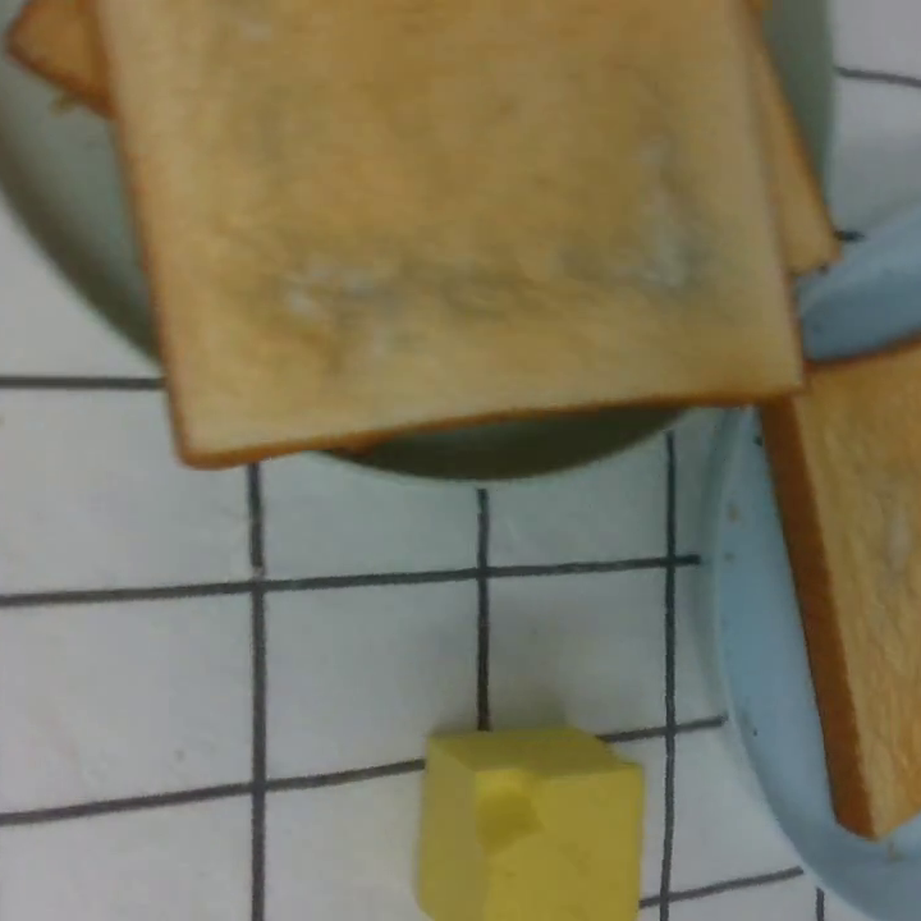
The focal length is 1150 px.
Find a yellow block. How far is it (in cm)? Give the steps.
Location: (530, 823)
Edges: (421, 824), (641, 824)
Size in pixels = 641 - 421 = 220 px
Physical size: about 4.6 cm
Distance from the camera = focal length * physical size / size in pixels = 1150 * 4.6 / 220 = 24.0 cm
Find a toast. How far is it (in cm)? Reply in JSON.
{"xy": [911, 622], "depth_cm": 28.1}
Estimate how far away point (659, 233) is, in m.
0.20
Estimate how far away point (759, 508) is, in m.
0.28
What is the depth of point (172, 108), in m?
0.17
